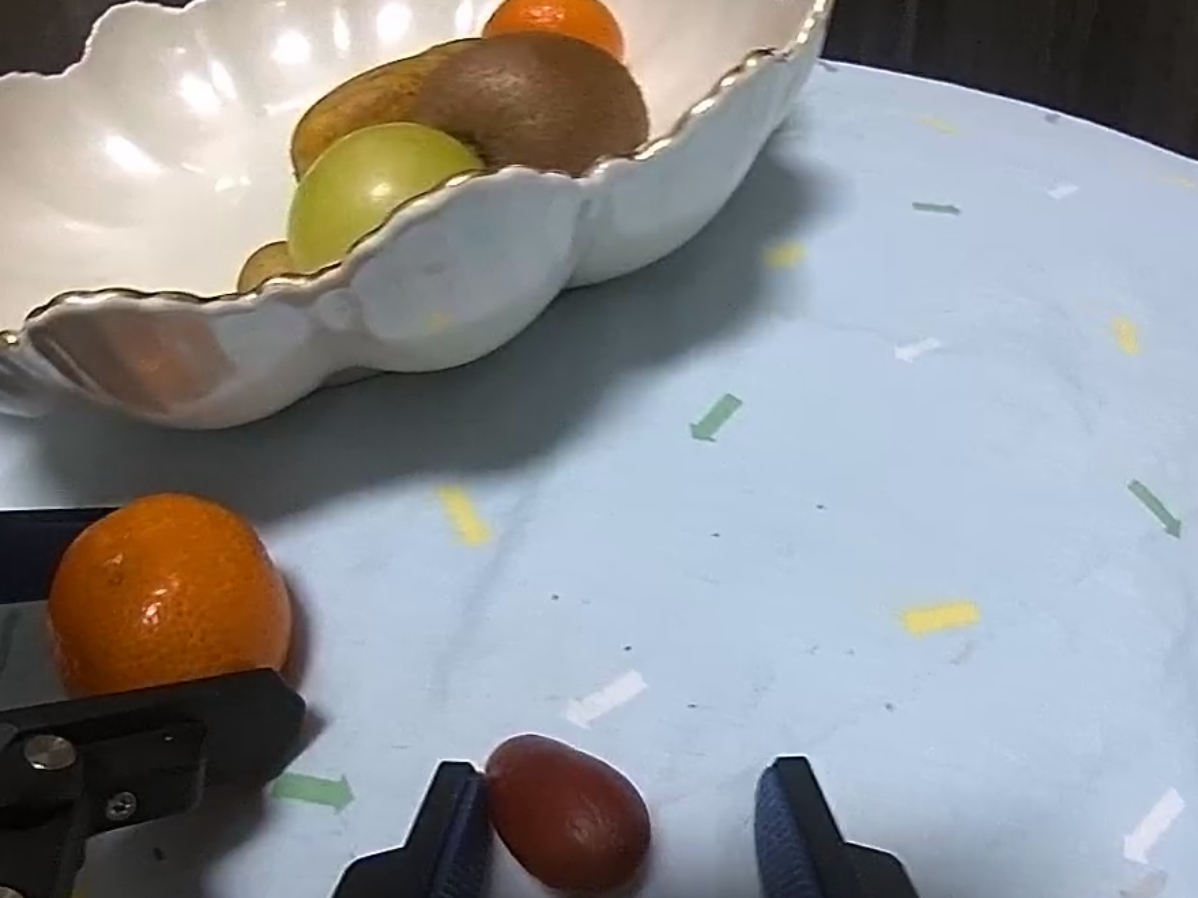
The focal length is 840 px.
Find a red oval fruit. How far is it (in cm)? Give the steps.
Location: (567, 817)
Edges: (519, 866), (615, 770)
Size in the image = sqrt((615 - 519)^2 + (866 - 770)^2) = 136 px
Actual size: about 2.0 cm
Depth = focal length * actual size / size in the image = 840 * 2.0 / 136 = 12.4 cm
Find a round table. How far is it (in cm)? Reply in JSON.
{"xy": [1016, 442], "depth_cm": 16.5}
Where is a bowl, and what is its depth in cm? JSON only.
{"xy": [390, 293], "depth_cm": 12.4}
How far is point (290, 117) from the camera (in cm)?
27.3
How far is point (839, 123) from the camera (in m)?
0.258
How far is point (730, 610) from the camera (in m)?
0.147
